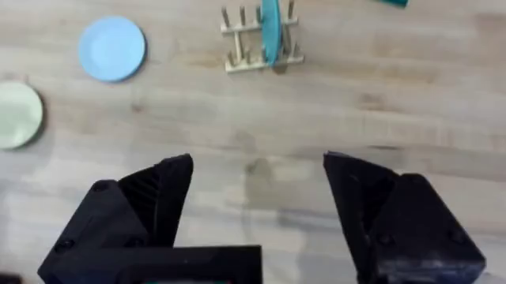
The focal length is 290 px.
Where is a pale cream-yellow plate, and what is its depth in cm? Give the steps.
Position in the image: (14, 115)
Opposite edges: (23, 82), (23, 147)
Span in the image = 147 - 82 = 65 px
True span ≈ 11.2 cm
Distance from the camera = focal length × true span / span in the image = 290 × 11.2 / 65 = 50.0 cm
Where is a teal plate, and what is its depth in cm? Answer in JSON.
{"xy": [270, 31], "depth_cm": 38.4}
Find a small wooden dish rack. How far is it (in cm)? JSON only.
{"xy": [251, 41], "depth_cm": 48.4}
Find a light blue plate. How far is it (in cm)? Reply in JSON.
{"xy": [111, 49], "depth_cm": 49.0}
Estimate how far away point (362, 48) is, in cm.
47.6
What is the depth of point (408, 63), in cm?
47.0
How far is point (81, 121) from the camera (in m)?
0.485
